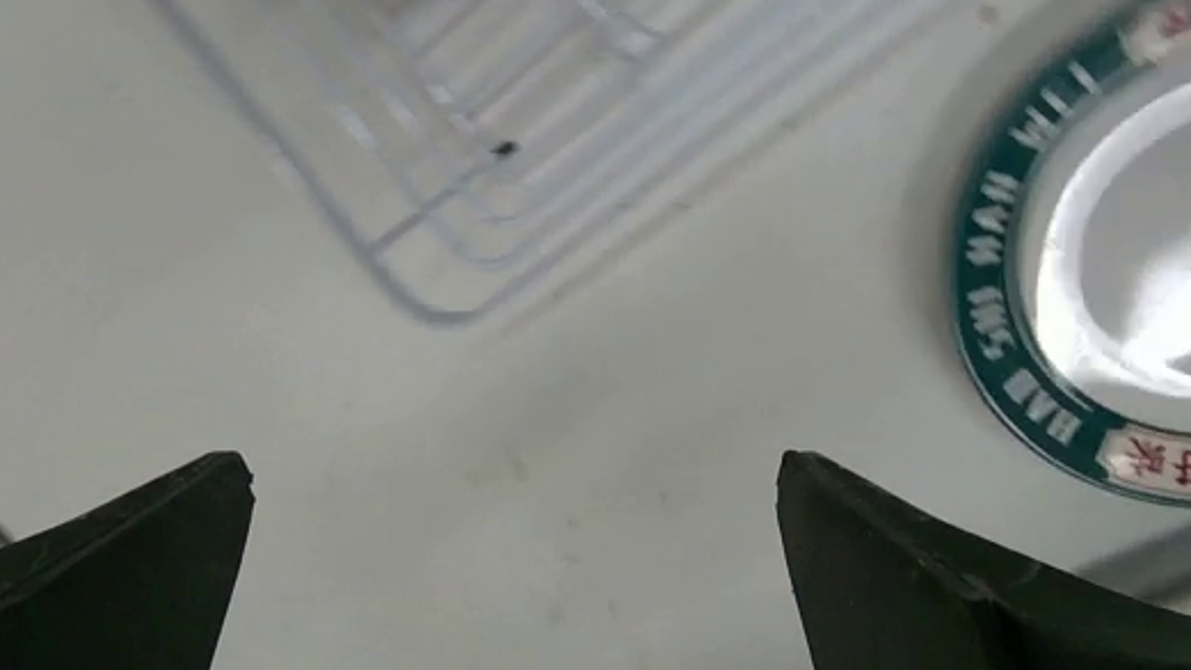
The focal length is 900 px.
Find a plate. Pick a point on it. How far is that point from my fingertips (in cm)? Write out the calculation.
Where the fingertips would meet: at (506, 469), depth ≈ 14.9 cm
Plate: at (1112, 220), depth ≈ 29.6 cm
Forward = object depth - fingertip depth = 29.6 - 14.9 = 14.7 cm
Right of the fingertips ≈ 19.6 cm
Down from the fingertips ≈ -6.7 cm
Straight-line distance = √(forward² + right² + down²) = √(14.7² + 19.6² + (-6.7)²) = 25.4 cm
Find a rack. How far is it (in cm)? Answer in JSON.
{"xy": [497, 97], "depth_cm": 34.0}
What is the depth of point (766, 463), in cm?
37.4
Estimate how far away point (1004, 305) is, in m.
0.311
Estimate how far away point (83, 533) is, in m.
0.105
